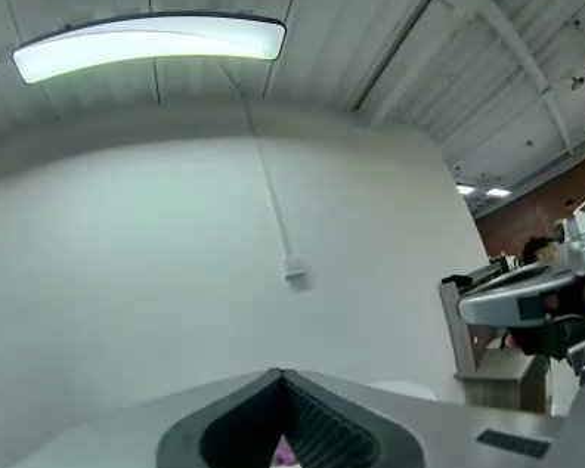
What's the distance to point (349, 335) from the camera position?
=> 98.0 cm
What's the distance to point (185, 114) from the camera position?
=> 122.5 cm
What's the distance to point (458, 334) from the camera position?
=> 113.6 cm
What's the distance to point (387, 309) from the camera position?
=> 111.1 cm
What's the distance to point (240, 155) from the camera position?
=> 120.9 cm
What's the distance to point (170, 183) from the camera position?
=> 100.8 cm
